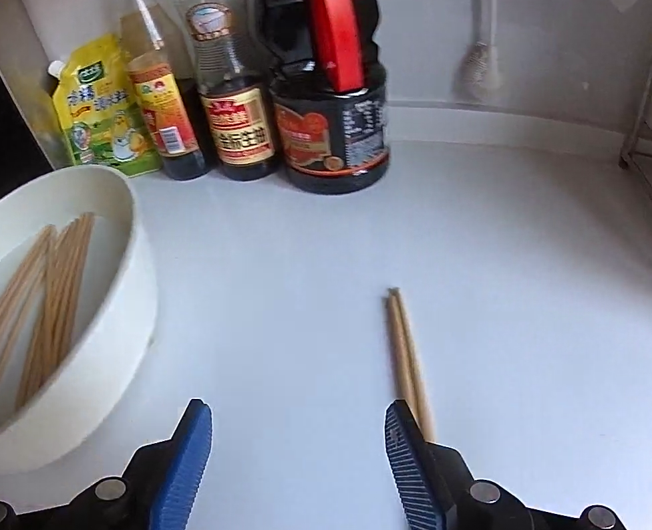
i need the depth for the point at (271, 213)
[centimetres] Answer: 36.6 cm
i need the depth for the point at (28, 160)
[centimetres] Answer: 38.8 cm
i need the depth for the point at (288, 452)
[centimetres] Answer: 22.2 cm
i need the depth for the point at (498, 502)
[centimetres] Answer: 6.7 cm
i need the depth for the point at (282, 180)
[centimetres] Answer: 39.9 cm
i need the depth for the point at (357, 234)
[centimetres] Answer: 33.6 cm
